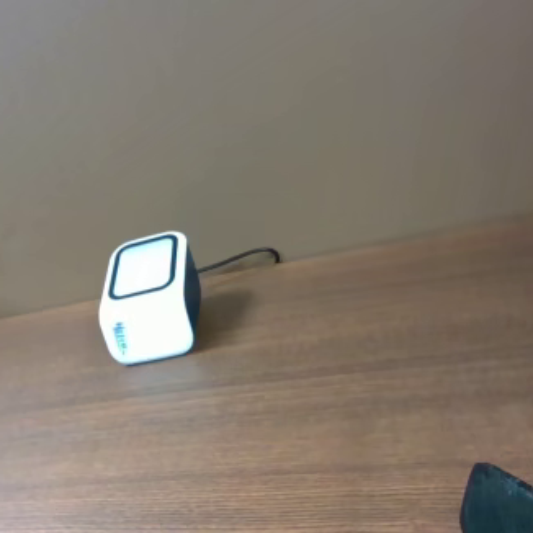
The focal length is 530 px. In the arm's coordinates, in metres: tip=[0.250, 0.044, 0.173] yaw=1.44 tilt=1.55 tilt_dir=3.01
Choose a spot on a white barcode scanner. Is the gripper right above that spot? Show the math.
White barcode scanner: at (152, 288)
Spot straight below the gripper: below the picture
Gap right in the picture ≈ -0.096 m
Gap up in the picture ≈ 0.395 m
Picture right, in the arm's axes = (cos(yaw), sin(yaw)) = (cos(1.44), sin(1.44)) = (0.130, 0.991)
Picture up, in the arm's axes = (-sin(yaw), cos(yaw)) = (-0.991, 0.130)
Move = gap right × picture right + gap up × picture up = -0.096 × (0.130, 0.991) + 0.395 × (-0.991, 0.130) = (-0.404, -0.044) m
New position = tip + move = (0.250, 0.044) + (-0.404, -0.044) = (-0.154, 0.000) m
Length of the move = √((-0.404)² + (-0.044)²) = 0.406 m
Lined up (within 0.02 m)? 0.406 ≥ 0.02, so no
